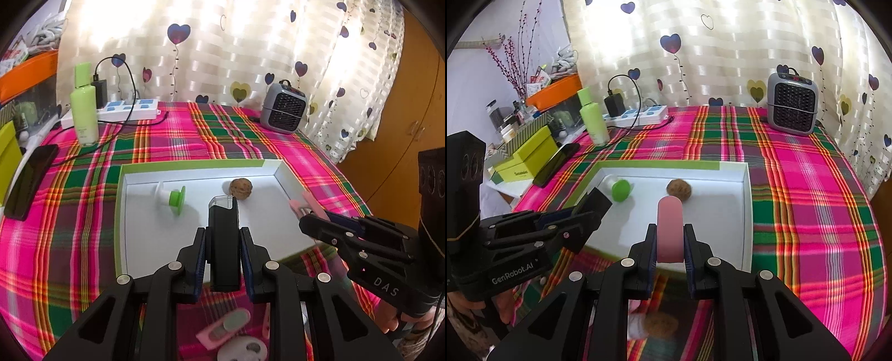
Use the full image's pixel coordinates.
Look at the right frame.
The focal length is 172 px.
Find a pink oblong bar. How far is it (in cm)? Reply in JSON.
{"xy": [670, 227], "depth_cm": 10.9}
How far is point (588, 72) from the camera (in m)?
0.468
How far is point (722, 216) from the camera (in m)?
0.196
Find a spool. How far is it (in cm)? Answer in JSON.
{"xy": [620, 189], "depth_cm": 23.8}
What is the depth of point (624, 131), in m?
0.433
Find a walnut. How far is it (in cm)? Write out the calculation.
Position in the image: (679, 189)
Endpoints: (668, 183), (691, 195)
Apparent size = √((691 − 668)² + (195 − 183)²) = 26 px
Actual size ≈ 3.2 cm
Depth = focal length × actual size / apparent size = 172 × 3.2 / 26 = 21.2 cm
